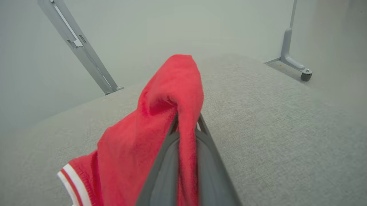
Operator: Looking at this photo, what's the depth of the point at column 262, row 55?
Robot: ~83.2 centimeters
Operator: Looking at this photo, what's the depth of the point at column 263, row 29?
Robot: ~73.7 centimeters
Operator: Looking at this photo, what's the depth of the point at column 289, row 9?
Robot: ~70.0 centimeters
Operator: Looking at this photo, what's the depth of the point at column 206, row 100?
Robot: ~26.1 centimeters
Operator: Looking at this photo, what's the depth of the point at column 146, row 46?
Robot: ~65.4 centimeters
